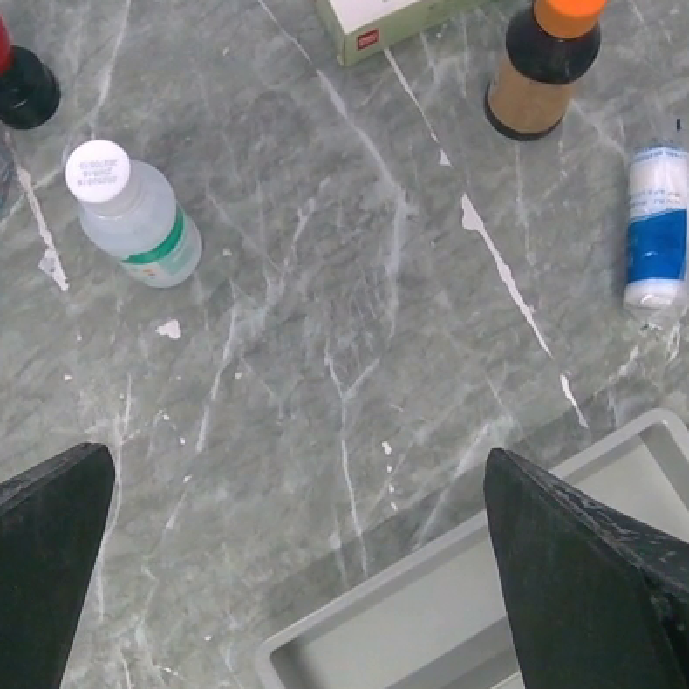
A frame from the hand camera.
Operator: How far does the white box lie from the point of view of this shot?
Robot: ~36.1 centimetres.
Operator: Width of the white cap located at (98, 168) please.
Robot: ~2.8 centimetres.
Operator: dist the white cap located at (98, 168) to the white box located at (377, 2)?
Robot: ~18.2 centimetres.
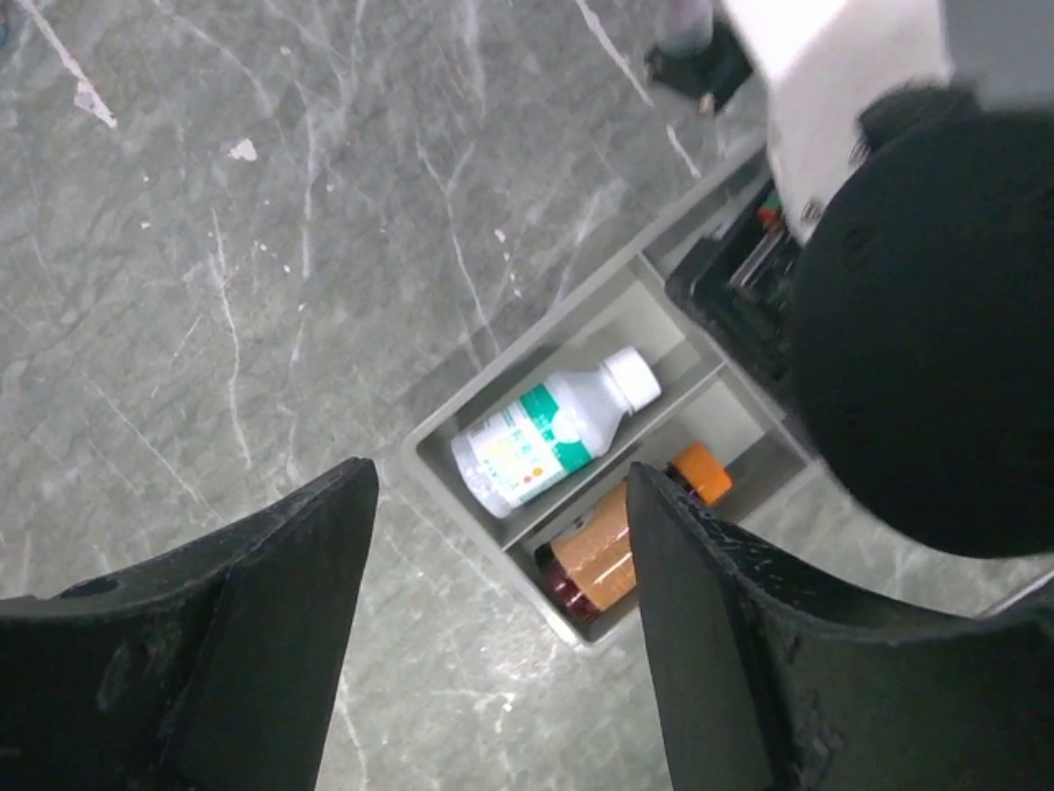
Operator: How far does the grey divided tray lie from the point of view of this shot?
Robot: ~34.1 centimetres.
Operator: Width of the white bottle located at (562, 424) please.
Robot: ~4.2 centimetres.
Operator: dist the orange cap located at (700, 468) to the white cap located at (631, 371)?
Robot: ~5.8 centimetres.
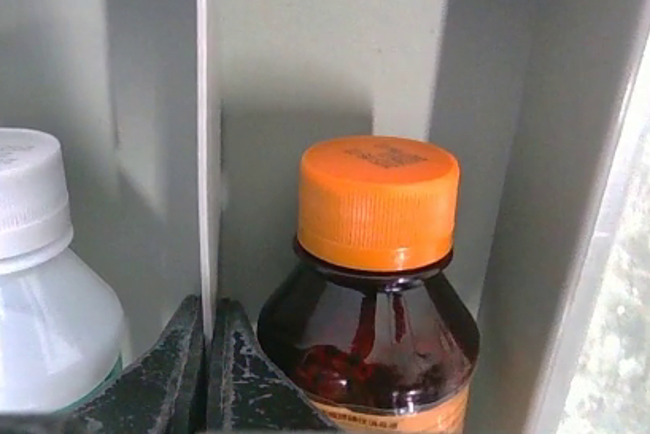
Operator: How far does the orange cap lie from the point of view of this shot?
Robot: ~10.0 centimetres.
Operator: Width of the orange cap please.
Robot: ~2.6 centimetres.
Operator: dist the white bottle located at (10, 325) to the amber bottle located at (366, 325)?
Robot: ~6.1 centimetres.
